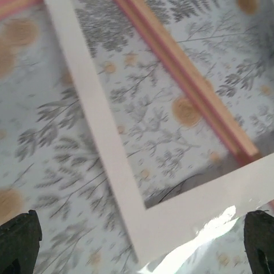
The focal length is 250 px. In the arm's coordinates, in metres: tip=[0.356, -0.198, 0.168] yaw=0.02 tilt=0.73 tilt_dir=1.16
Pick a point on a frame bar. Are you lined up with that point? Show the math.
Frame bar: pixel (113, 151)
Going straight down, the gripper lands at: (84, 205)
Gap right in the image ≈ 0.026 m
Gap up in the image ≈ 0.052 m
Image right, in the arm's axes = (cos(yaw), sin(yaw)) = (cos(0.02), sin(0.02)) = (1.000, 0.020)
Image up, in the arm's axes = (-sin(yaw), cos(yaw)) = (-0.020, 1.000)
Move = gap right · image right + gap up · image up = 0.026 · (1.000, 0.020) + 0.052 · (-0.020, 1.000) = (0.025, 0.053) m
Target = tip + move = (0.356, -0.198) + (0.025, 0.053) = (0.381, -0.145) m
Distance to move = √(0.025² + 0.053²) = 0.059 m
Lined up (within 0.02 m)? 0.059 ≥ 0.02, so no
